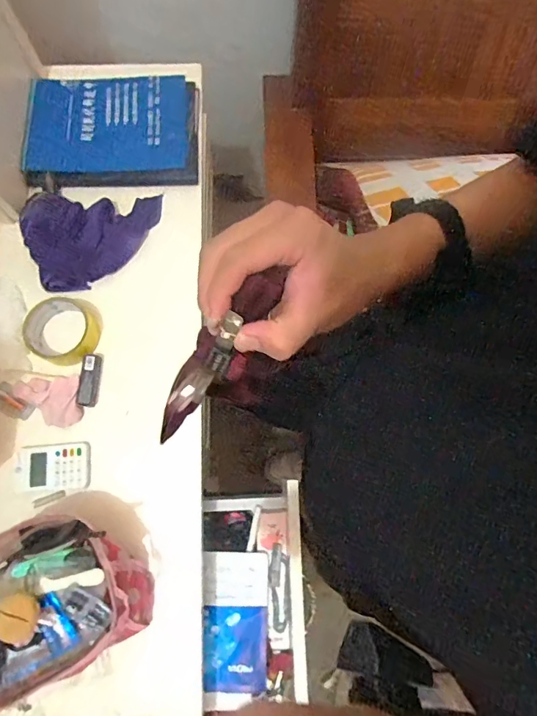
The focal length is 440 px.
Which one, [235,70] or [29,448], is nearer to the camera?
[29,448]

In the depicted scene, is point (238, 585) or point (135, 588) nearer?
point (135, 588)

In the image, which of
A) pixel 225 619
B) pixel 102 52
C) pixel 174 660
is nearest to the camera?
pixel 174 660

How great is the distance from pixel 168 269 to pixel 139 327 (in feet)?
0.32

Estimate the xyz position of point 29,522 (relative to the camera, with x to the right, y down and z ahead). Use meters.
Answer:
(-0.265, 0.182, 0.487)

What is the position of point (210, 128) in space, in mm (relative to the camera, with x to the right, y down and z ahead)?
(-145, -577, 1107)

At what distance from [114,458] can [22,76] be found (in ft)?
1.86

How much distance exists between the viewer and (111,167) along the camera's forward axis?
25.01 inches

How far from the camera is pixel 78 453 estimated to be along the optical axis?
555mm

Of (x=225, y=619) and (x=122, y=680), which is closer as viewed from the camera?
(x=122, y=680)

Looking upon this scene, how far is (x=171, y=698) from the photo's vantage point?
0.52m

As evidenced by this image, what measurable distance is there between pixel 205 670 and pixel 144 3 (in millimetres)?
1129

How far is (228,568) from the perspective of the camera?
1.983 feet

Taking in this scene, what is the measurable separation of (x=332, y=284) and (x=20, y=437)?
48.1 cm

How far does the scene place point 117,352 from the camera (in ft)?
1.99

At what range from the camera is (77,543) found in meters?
0.48

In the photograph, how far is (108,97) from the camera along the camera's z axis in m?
0.65

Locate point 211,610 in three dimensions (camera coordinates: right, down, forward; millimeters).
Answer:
(-77, 340, 592)

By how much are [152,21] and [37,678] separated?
1083mm

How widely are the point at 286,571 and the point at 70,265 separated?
0.52 metres

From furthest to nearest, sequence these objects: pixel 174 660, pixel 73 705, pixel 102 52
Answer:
pixel 102 52
pixel 174 660
pixel 73 705

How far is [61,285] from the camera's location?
60.0 cm

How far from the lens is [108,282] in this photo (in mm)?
622
